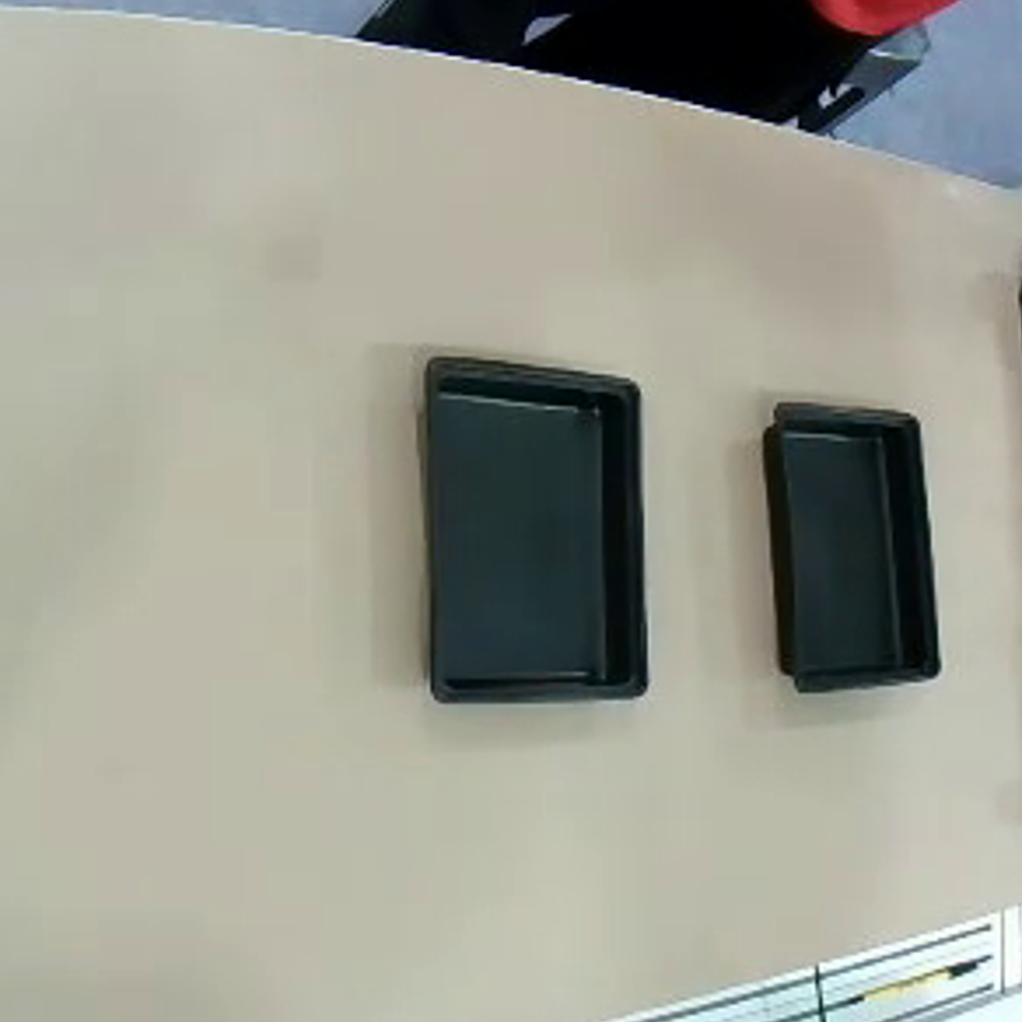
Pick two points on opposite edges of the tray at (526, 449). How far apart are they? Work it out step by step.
Actual size ≈ 12.8 cm
Edges: (429, 531), (642, 526)
Size in pixels = sqrt((642 - 429)^2 + (531 - 526)^2) = 213 px
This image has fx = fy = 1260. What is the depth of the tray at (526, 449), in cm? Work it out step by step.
Depth = focal length * actual size / size in pixels = 1260 * 12.8 / 213 = 75.7 cm
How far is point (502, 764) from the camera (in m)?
0.720
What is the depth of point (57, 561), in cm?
59.1
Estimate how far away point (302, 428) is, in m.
0.657
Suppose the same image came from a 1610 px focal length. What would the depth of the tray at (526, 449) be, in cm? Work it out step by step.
Depth = focal length * actual size / size in pixels = 1610 * 12.8 / 213 = 96.8 cm
